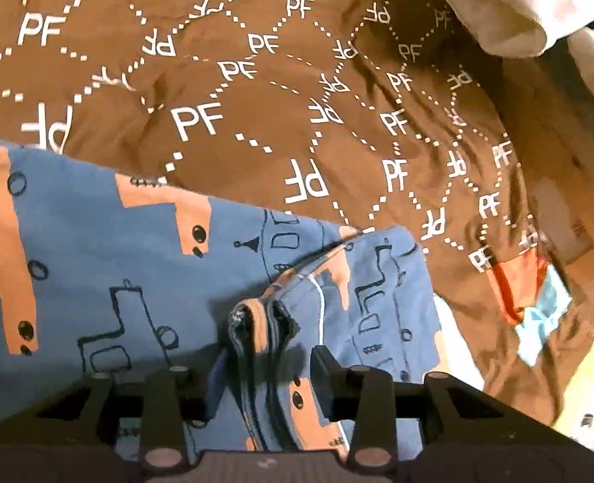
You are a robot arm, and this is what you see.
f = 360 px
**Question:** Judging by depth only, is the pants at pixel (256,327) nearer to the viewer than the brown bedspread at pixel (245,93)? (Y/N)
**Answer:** Y

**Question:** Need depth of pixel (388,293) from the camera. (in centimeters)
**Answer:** approx. 21.1 centimeters

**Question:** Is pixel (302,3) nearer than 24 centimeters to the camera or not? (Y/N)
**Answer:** N

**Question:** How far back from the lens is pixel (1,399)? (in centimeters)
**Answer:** approx. 8.9 centimeters

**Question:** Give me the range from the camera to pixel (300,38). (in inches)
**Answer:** approx. 12.7 inches

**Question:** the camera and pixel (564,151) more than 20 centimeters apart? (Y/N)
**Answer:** Y

